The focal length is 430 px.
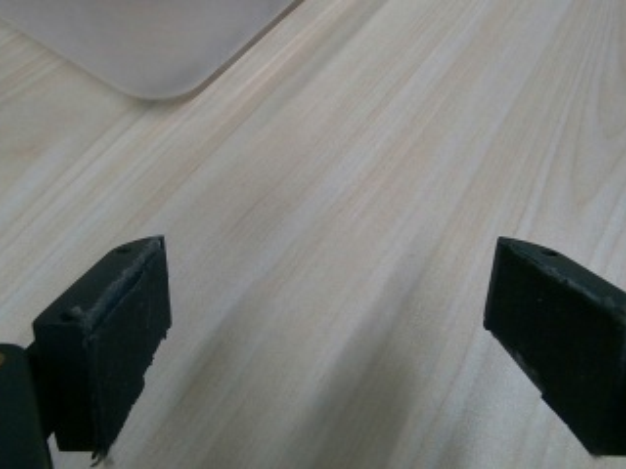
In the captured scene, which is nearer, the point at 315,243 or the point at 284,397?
the point at 284,397

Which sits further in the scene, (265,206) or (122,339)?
(265,206)

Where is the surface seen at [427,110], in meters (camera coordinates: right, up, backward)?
(0.046, 0.050, -0.173)

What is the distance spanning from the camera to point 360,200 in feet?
0.492

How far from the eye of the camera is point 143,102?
15.9 centimetres

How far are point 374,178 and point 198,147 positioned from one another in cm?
6.5

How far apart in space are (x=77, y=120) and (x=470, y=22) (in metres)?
0.178

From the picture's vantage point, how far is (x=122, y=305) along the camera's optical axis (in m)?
0.071

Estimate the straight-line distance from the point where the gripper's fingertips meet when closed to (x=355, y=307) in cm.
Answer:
2.5

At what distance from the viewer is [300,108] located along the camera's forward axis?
166mm

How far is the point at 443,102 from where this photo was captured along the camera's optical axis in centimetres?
17.6

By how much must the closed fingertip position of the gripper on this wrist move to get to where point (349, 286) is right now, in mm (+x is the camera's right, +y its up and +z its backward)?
(7, -9, -21)

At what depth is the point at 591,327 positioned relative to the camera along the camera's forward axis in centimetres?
6.9

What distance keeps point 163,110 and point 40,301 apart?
0.081 meters

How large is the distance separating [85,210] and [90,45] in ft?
0.251

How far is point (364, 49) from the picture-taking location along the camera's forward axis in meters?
0.186

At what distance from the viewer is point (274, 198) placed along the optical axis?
0.481ft

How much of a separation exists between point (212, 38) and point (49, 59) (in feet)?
0.215

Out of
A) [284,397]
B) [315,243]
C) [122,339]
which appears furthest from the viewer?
[315,243]

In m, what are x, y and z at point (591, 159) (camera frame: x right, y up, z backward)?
(0.109, 0.029, -0.170)

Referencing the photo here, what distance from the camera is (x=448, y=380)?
0.125 meters

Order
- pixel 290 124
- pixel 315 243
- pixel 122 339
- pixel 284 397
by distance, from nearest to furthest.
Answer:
pixel 122 339 → pixel 284 397 → pixel 315 243 → pixel 290 124

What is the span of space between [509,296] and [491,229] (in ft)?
0.220

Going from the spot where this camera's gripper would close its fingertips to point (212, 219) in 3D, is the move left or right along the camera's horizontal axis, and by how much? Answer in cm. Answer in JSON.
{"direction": "left", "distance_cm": 3.7}

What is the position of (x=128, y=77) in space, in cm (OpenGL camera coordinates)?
(-7.1, 6.0, -15.8)

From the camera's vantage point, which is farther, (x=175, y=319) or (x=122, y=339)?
(x=175, y=319)

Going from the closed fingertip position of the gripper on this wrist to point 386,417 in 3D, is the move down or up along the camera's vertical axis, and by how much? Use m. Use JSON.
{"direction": "down", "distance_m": 0.043}
